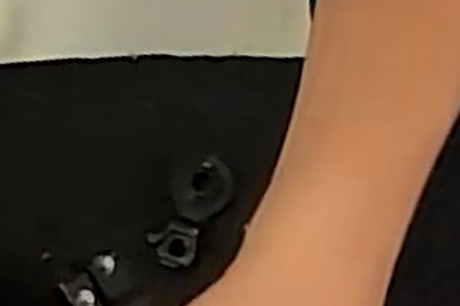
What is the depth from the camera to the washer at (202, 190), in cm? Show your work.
Opposite edges: (204, 156), (204, 224)
True span across the line of sight ≈ 2.5 cm
Apparent span = 224 - 156 = 68 px
Focal length ≈ 1030 px
Depth = focal length * true span / apparent span = 1030 * 2.5 / 68 = 37.9 cm
